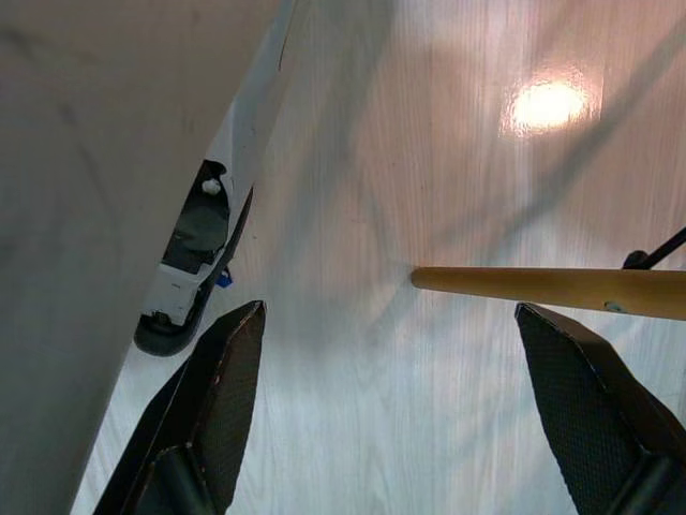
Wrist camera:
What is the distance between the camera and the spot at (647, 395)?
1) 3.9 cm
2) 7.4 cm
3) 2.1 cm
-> 2) 7.4 cm
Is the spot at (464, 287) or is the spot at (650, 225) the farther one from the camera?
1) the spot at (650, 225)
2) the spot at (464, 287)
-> 1) the spot at (650, 225)
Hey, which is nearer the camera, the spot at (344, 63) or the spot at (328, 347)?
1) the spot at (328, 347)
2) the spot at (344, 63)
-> 2) the spot at (344, 63)
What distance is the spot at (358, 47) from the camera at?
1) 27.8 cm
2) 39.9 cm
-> 2) 39.9 cm
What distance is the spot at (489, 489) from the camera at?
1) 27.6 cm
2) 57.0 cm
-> 2) 57.0 cm
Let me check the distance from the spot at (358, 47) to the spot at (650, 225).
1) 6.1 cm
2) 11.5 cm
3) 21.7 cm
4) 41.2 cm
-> 4) 41.2 cm
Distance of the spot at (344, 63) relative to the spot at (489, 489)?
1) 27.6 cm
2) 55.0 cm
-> 2) 55.0 cm
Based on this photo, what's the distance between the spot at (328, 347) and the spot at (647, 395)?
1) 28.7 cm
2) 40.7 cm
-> 2) 40.7 cm
